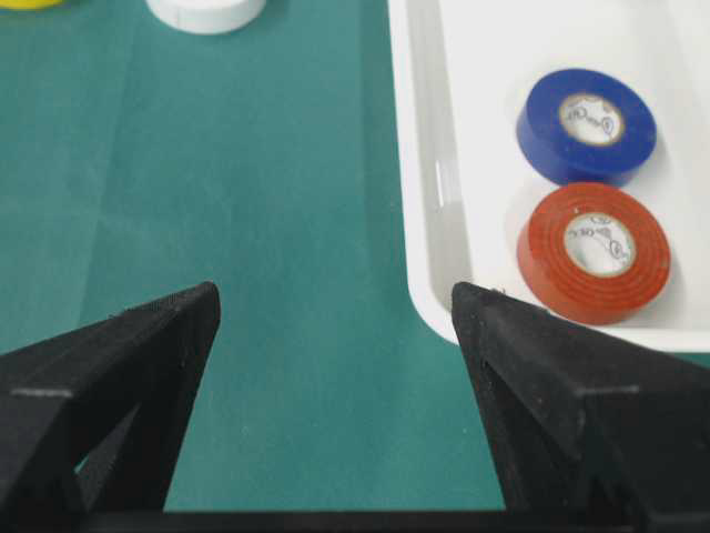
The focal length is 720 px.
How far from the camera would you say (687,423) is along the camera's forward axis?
0.081 metres

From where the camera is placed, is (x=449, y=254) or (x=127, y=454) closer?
(x=127, y=454)

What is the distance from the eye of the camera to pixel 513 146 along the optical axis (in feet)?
1.340

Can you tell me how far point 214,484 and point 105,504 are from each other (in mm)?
198

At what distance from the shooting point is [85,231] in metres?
0.356

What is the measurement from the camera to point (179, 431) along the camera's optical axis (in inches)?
5.20

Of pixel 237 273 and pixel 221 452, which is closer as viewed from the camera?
pixel 221 452

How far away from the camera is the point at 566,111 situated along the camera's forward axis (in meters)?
0.401

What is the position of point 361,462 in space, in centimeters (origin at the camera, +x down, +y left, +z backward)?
(8.0, -0.5, -31.6)

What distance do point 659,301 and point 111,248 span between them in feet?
0.911

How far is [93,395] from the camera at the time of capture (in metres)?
0.095

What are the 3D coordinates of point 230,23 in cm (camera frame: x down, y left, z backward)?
(-15.0, 7.1, -42.4)

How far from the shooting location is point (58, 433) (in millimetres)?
86

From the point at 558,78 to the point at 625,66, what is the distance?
6.9 cm

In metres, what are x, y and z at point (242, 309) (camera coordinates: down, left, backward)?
(0.015, 0.052, -0.345)

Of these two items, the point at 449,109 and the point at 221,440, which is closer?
the point at 221,440

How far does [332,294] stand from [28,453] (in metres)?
0.276

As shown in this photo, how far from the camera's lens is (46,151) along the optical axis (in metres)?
0.376

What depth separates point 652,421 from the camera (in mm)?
81

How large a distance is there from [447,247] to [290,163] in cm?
9.5

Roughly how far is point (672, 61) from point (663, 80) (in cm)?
1.9

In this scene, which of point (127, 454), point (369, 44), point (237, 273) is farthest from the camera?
point (369, 44)

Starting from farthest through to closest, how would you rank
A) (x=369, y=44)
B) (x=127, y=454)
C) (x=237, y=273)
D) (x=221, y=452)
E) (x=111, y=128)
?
1. (x=369, y=44)
2. (x=111, y=128)
3. (x=237, y=273)
4. (x=221, y=452)
5. (x=127, y=454)
